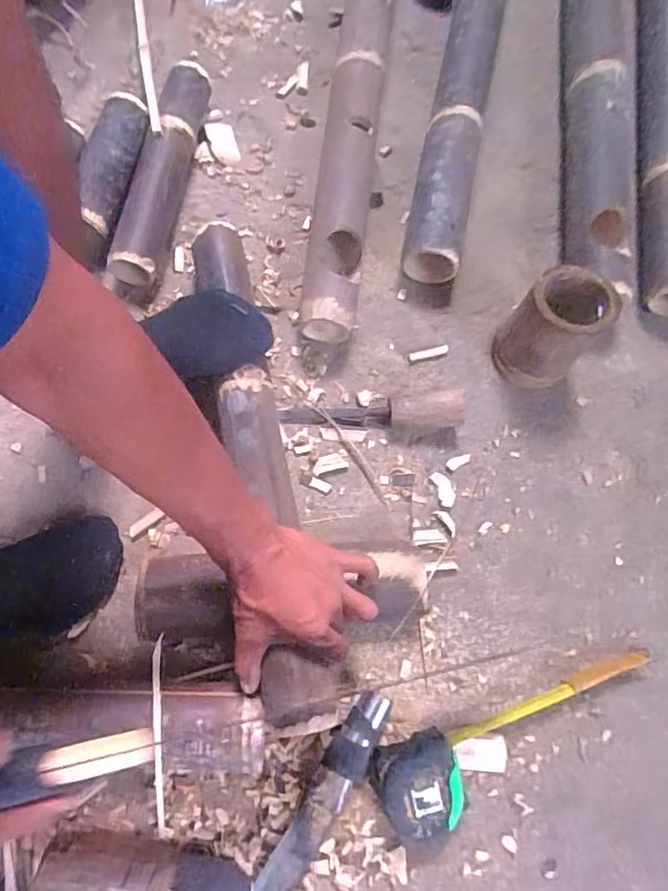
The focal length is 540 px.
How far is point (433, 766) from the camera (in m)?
0.502
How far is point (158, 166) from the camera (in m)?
0.642
